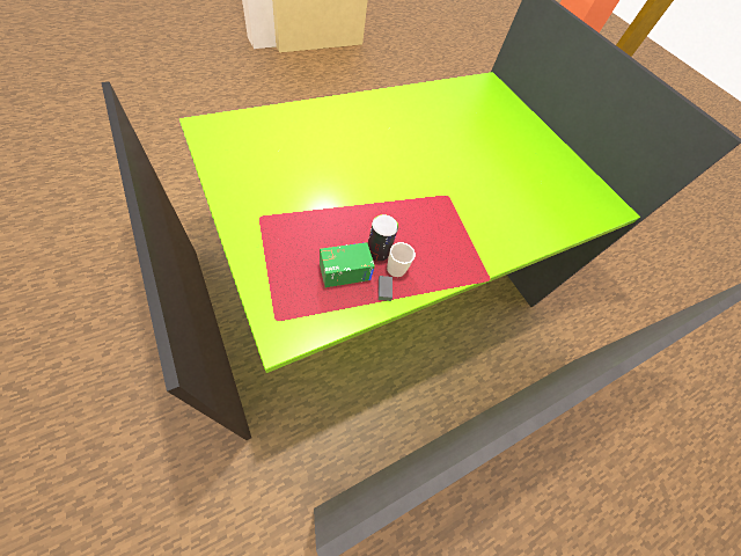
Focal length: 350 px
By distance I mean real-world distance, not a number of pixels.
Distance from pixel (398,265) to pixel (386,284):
6 centimetres
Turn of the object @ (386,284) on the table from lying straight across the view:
88 degrees
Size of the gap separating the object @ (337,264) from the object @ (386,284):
2 centimetres
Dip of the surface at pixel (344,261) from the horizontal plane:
0 degrees
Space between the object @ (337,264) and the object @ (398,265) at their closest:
5 centimetres
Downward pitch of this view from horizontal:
59 degrees
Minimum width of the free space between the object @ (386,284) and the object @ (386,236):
5 centimetres
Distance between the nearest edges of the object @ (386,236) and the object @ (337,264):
1 centimetre
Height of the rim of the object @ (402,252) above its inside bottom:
7 centimetres
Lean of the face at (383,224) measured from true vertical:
90 degrees
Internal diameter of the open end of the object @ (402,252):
6 centimetres
